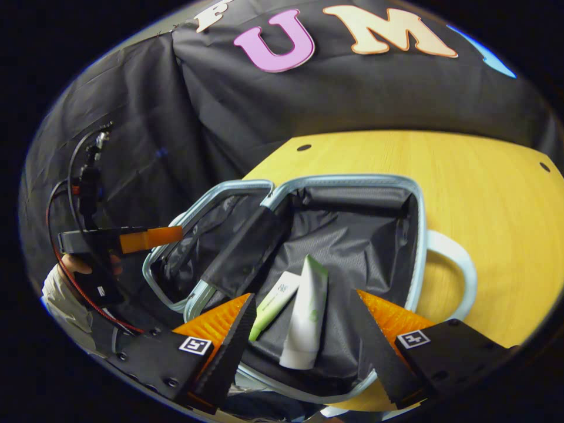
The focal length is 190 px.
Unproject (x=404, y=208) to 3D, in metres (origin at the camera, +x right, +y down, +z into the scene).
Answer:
(0.185, -0.006, 0.243)

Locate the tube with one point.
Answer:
(305, 320)

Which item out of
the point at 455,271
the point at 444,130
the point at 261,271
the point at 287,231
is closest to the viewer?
the point at 455,271

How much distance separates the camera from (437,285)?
16.0 centimetres

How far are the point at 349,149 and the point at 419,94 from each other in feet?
1.124

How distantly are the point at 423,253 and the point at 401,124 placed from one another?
0.570 metres

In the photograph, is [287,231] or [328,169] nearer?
[287,231]

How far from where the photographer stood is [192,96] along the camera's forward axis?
67.5 centimetres

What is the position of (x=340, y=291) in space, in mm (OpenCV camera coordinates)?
(75, 119, 217)

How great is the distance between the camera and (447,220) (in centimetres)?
21.9

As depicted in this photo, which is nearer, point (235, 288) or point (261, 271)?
point (235, 288)

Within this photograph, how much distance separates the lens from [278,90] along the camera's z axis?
566 mm

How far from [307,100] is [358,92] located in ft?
0.606

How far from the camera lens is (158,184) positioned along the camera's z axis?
697mm

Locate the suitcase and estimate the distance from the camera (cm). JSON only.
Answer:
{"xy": [416, 235], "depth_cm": 17.8}

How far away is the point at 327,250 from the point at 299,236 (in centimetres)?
6.3

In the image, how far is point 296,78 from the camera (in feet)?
1.638

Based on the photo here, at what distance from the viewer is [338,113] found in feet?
1.824

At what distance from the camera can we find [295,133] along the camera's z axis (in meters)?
0.705
